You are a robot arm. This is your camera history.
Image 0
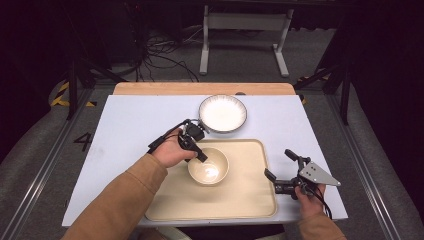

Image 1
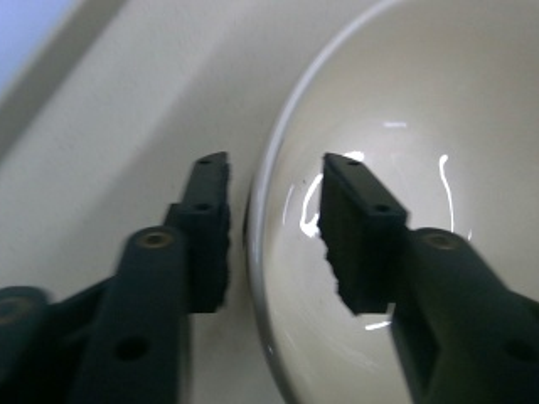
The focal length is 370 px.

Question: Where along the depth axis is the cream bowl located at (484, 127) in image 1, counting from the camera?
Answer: 5.2 in

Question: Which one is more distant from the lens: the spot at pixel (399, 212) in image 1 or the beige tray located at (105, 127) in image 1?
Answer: the beige tray located at (105, 127) in image 1

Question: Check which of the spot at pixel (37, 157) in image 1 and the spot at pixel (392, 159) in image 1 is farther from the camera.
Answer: the spot at pixel (392, 159) in image 1

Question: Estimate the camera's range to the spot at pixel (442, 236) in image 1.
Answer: 3.0 in

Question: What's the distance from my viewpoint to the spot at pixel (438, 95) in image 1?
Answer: 5.0 in

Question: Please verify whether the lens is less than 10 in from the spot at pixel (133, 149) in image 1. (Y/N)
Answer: Y

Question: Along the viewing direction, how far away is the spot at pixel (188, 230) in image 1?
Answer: 3.0 in

